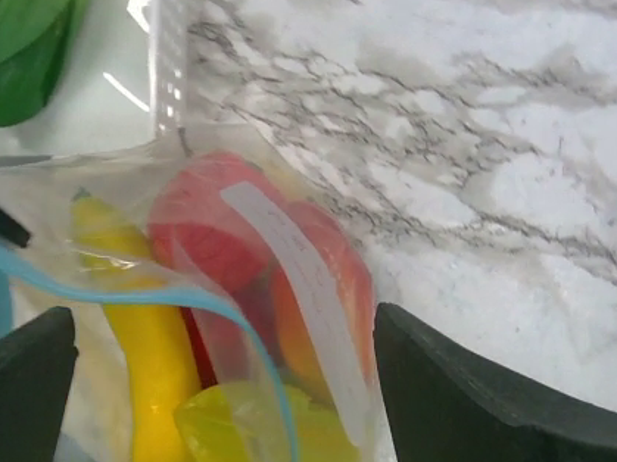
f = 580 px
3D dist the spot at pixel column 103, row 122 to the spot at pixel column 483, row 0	10.7 in
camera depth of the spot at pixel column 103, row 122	16.2 in
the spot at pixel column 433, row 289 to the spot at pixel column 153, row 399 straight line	7.8 in
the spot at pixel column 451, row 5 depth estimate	15.2 in
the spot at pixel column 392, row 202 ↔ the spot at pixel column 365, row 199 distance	0.7 in
